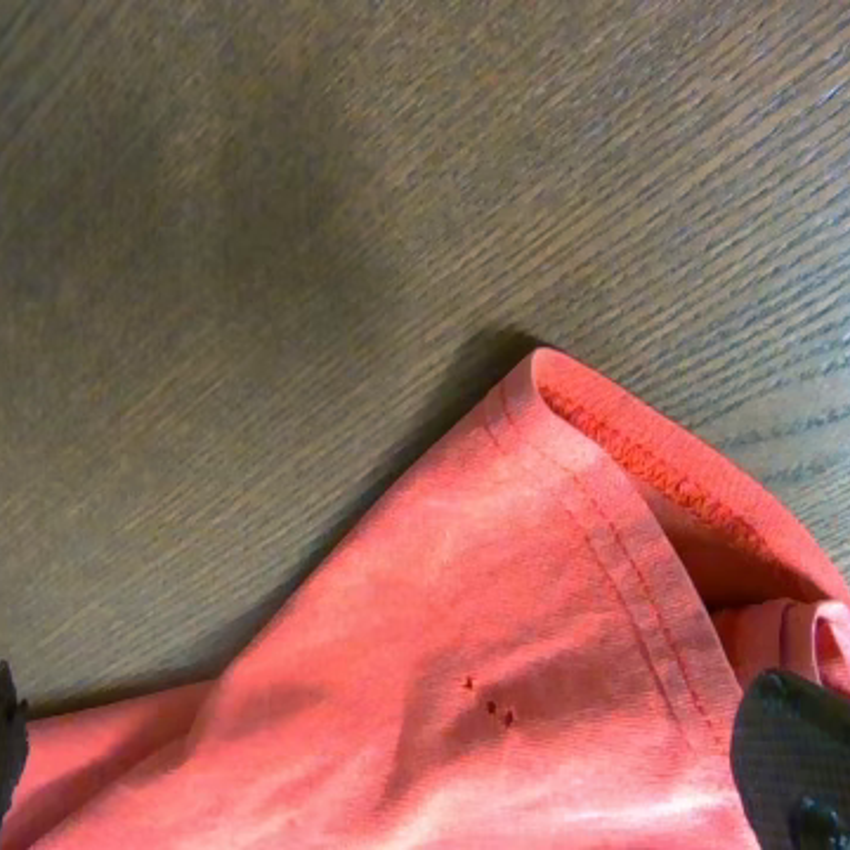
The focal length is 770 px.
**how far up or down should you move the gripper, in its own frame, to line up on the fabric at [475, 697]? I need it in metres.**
You'd move 0.071 metres down.

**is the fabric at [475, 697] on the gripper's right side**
Yes.

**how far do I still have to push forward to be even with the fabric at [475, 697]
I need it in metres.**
Around 0.073 metres to go.

